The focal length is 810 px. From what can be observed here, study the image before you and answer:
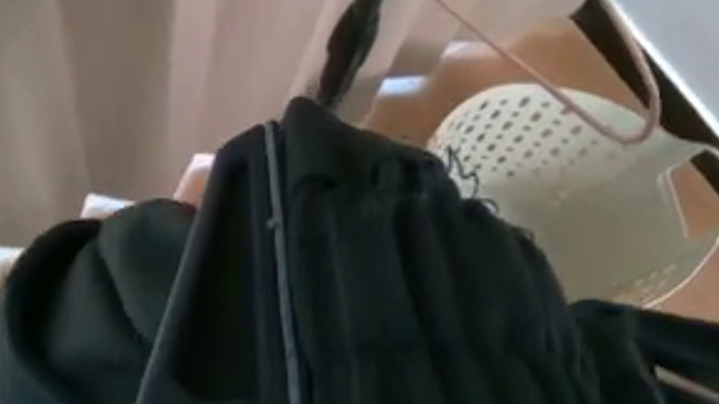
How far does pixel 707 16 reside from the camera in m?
1.49

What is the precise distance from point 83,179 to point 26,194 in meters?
0.11

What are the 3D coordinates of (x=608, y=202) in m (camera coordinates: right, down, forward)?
(0.367, -0.002, 1.295)

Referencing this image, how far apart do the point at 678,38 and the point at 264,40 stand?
2.841ft

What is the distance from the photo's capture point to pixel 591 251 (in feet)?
4.47

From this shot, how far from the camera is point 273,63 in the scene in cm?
109.7

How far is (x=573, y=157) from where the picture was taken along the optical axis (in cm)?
132.6

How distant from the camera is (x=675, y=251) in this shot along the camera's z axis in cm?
122.5

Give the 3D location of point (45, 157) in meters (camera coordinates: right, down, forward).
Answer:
(-0.407, -0.058, 0.997)

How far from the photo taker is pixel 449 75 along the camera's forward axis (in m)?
1.62

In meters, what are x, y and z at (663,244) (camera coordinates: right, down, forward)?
(0.427, 0.059, 1.243)

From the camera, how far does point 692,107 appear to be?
5.183 feet

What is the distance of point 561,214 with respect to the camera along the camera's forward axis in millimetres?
1368

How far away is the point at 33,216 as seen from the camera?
1111 millimetres
